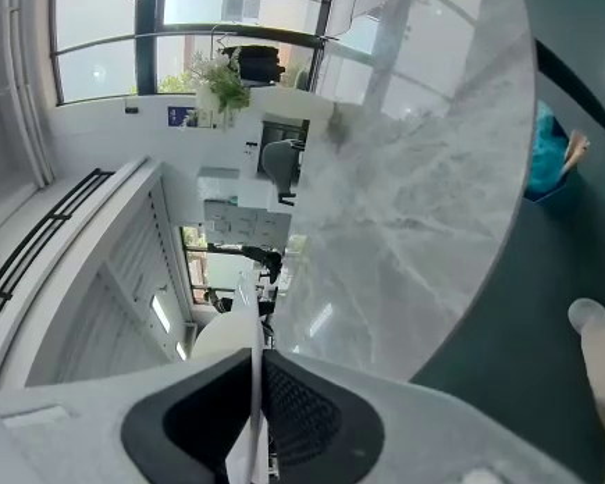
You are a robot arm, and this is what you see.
When the point at (x=91, y=149) and the table seen at (x=419, y=216) are compared by distance to the camera, the closer is the table seen at (x=419, y=216).
Of the point at (x=127, y=84) and the point at (x=288, y=317), nearest the camera position is the point at (x=288, y=317).
The point at (x=237, y=226) lies at roughly 3.59 m from the camera.
